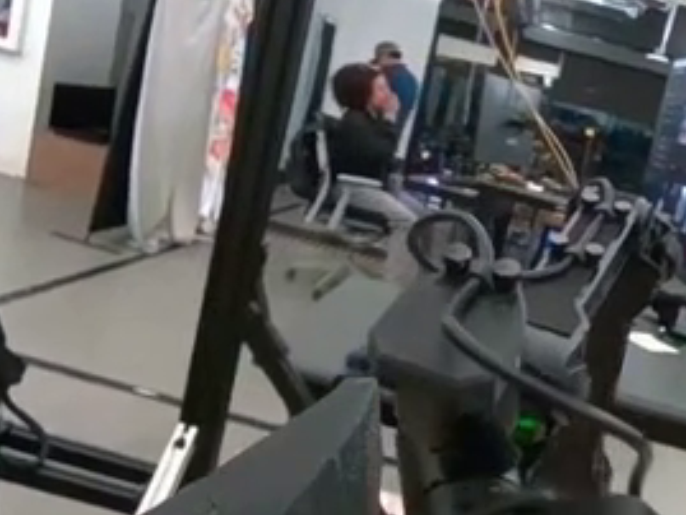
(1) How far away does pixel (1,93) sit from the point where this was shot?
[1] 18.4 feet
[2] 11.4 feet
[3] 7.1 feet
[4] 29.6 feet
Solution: 1
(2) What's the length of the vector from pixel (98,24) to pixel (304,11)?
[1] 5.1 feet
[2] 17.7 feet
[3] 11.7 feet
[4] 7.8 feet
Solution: 2
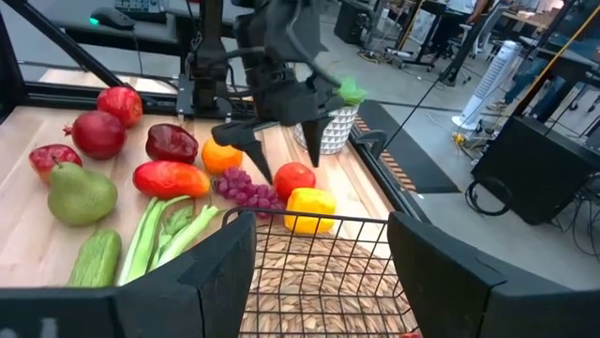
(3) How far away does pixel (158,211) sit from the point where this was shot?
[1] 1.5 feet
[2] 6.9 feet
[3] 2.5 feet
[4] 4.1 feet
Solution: 1
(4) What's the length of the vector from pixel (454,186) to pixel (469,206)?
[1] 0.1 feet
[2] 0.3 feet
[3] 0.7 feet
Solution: 3
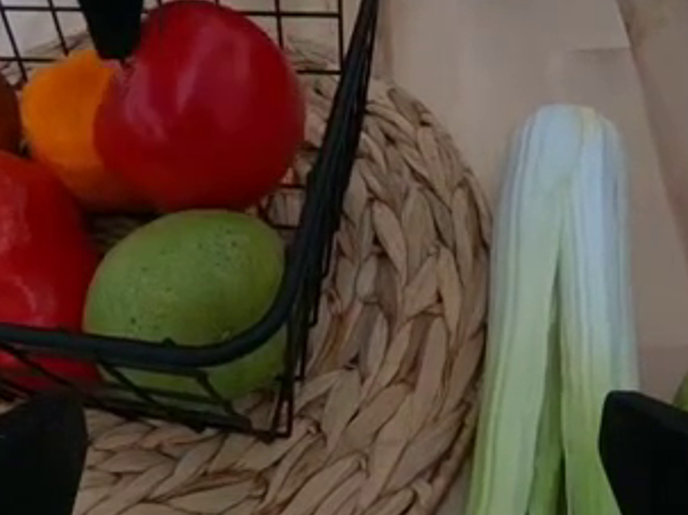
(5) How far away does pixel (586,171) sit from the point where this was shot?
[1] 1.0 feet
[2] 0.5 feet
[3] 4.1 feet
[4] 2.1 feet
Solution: 1
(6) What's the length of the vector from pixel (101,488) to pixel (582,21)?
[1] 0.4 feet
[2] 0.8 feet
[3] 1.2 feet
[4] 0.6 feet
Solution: 3
